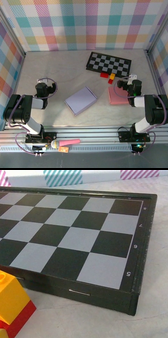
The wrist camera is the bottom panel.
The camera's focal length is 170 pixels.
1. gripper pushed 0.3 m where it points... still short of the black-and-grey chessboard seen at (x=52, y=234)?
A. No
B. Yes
A
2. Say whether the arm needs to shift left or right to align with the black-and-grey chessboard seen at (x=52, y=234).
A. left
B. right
A
